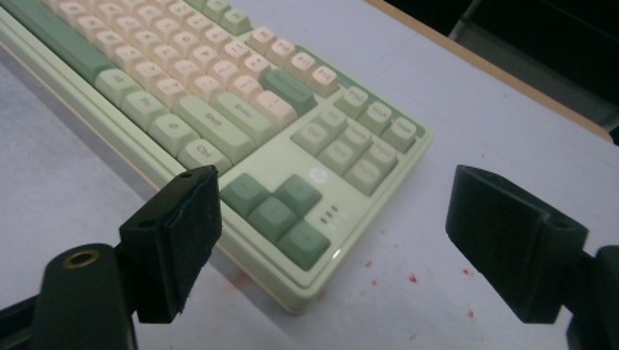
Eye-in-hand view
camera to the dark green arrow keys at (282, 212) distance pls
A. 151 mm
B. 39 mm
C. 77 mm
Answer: A
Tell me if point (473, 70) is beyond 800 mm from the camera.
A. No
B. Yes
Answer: A
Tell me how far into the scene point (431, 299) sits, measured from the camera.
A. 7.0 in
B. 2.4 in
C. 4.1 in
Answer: A
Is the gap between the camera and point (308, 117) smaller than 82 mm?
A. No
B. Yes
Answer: A
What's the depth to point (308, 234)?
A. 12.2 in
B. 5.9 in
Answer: B
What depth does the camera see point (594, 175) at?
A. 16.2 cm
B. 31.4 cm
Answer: B
